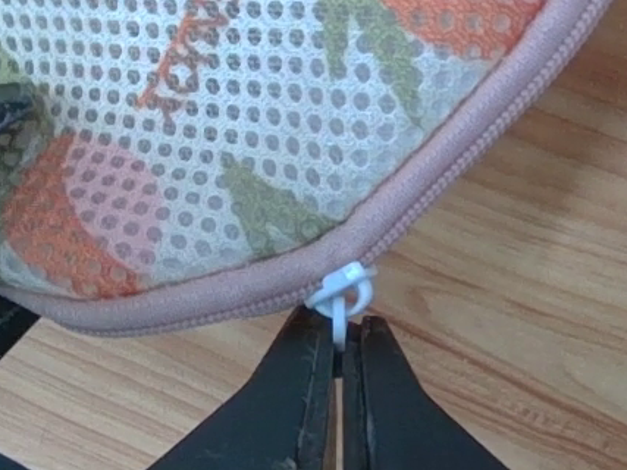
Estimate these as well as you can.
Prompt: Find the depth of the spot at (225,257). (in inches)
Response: Approx. 5.0 in.

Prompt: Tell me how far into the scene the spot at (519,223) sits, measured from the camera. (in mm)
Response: Approx. 167 mm.

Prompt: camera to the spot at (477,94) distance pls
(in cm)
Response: Approx. 11.5 cm.

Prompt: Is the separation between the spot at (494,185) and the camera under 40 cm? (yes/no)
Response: Yes.

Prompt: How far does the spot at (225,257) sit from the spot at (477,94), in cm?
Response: Approx. 4.0 cm.

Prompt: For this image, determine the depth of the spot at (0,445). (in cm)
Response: Approx. 21.8 cm.

